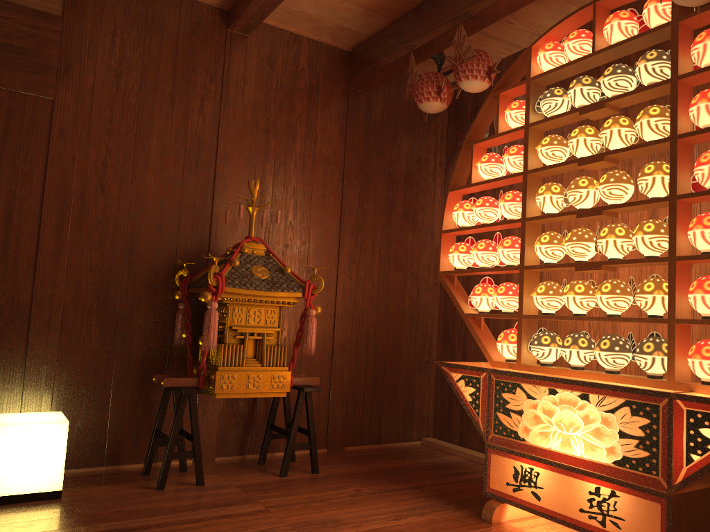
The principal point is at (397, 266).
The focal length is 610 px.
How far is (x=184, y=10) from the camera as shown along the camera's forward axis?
336 centimetres

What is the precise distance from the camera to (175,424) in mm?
2780

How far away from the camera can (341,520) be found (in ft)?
8.05

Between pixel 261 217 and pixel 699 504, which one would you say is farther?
pixel 261 217

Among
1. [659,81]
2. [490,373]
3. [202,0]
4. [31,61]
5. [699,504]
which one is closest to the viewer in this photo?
[699,504]

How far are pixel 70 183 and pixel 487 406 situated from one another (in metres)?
2.26

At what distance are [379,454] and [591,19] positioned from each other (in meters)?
2.64

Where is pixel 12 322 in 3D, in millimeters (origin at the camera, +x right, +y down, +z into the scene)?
(-1786, 262, 2842)

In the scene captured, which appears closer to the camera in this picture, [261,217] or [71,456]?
[71,456]

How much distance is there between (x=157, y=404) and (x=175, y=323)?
1.41ft

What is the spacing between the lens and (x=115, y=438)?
306 centimetres

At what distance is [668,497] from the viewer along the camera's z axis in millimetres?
1969

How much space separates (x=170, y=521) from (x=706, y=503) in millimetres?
1932

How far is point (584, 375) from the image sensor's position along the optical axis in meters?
2.43

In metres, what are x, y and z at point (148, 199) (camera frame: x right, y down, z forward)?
(-1.31, -0.35, 3.20)

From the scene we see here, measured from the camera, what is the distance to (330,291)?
378cm

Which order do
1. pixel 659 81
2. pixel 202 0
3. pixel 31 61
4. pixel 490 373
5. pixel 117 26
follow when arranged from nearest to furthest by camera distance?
pixel 659 81 < pixel 490 373 < pixel 31 61 < pixel 117 26 < pixel 202 0

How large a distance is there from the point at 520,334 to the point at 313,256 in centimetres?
149

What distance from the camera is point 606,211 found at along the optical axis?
8.05 feet

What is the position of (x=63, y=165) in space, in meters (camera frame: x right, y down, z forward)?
(-1.63, -0.49, 2.98)

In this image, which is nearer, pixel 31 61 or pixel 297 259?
pixel 31 61

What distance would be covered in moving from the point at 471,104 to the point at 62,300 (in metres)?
2.76

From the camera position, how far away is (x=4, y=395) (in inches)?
111
